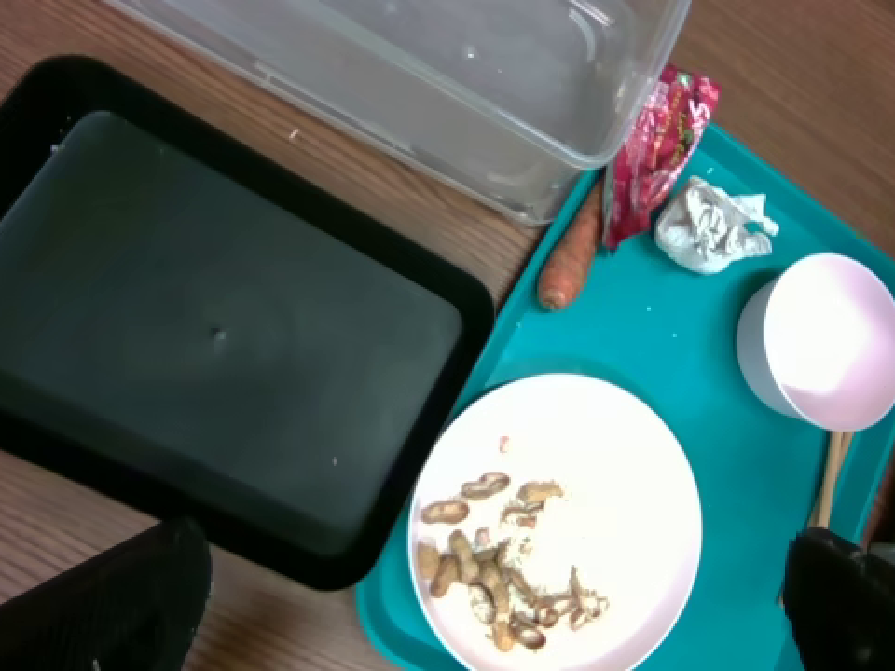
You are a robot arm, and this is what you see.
> If an object at the centre and the red wrapper were listed from left to right, would the red wrapper be listed after or before the centre object?
After
> If the camera pans steadily, which direction, right or left, makes the red wrapper drop out of view soonest?
Left
